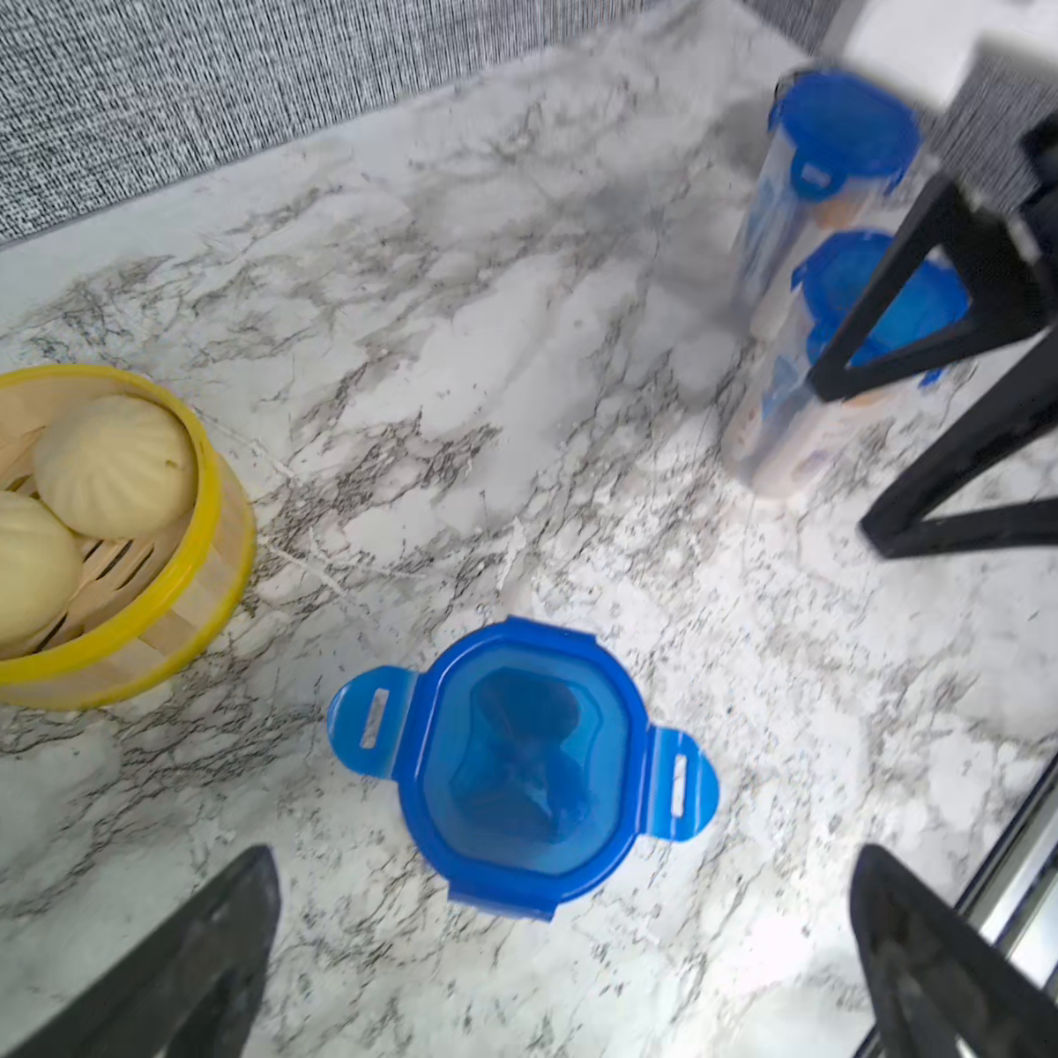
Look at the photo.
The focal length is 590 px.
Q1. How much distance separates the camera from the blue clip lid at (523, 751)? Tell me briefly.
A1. Its depth is about 190 mm.

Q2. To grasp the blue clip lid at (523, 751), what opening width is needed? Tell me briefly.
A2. Somewhere near 82 mm.

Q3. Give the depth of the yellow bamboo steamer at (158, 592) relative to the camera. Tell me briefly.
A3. 277 mm.

